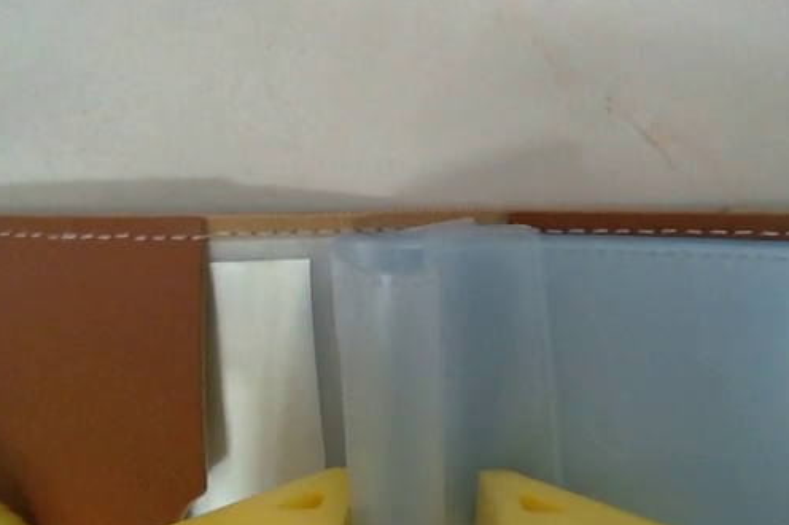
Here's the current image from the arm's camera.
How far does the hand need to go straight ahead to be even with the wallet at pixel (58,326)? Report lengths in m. 0.017 m
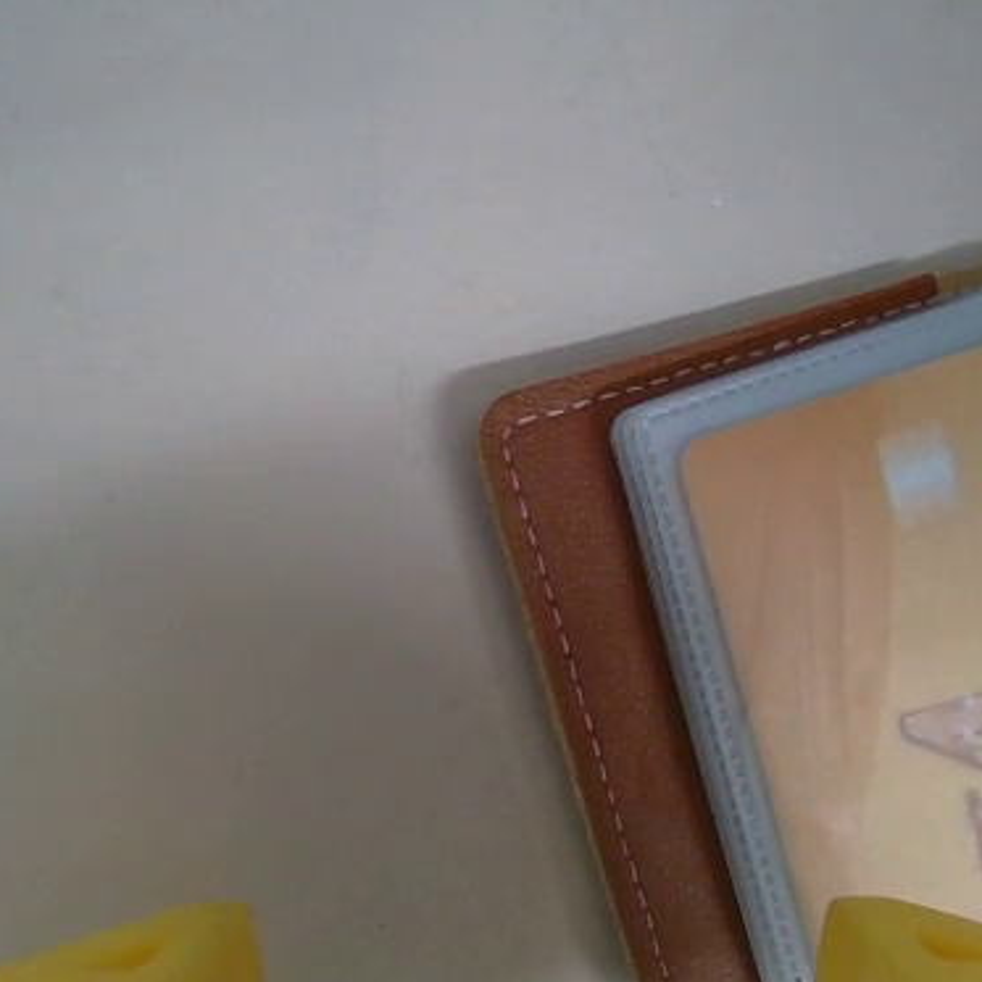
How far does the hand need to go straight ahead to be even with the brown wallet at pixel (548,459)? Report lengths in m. 0.033 m
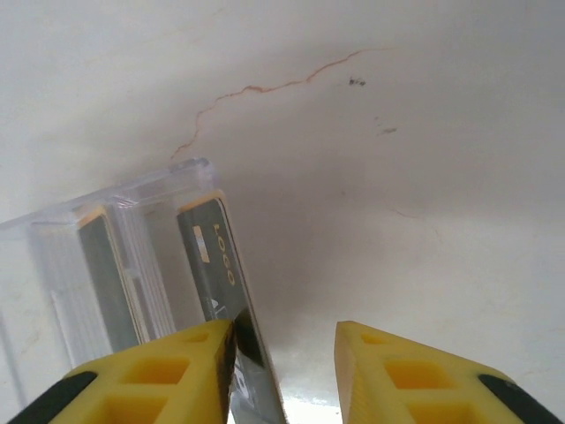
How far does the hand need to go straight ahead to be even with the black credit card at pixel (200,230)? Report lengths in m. 0.036 m
